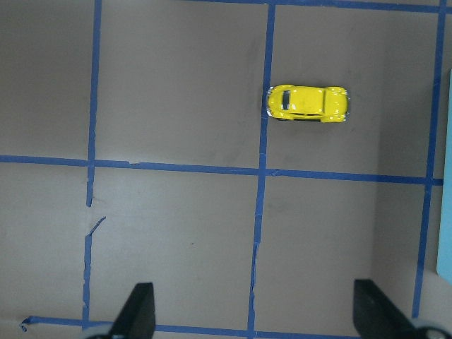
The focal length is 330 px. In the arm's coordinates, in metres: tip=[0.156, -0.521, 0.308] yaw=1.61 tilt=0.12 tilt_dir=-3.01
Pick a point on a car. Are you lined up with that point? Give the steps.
Car: pixel (289, 102)
Where the gripper would land: (239, 210)
Error right in the picture ≈ 0.071 m
Error up in the picture ≈ 0.149 m
Picture right, in the arm's axes = (cos(yaw), sin(yaw)) = (cos(1.61), sin(1.61)) = (-0.039, 0.999)
Picture up, in the arm's axes = (-sin(yaw), cos(yaw)) = (-0.999, -0.039)
Move = error right × picture right + error up × picture up = 0.071 × (-0.039, 0.999) + 0.149 × (-0.999, -0.039) = (-0.152, 0.065) m
Goal = tip + move = (0.156, -0.521) + (-0.152, 0.065) = (0.004, -0.456) m
Distance to move = √((-0.152)² + 0.065²) = 0.165 m
Lined up (within 0.02 m)? 0.165 ≥ 0.02, so no
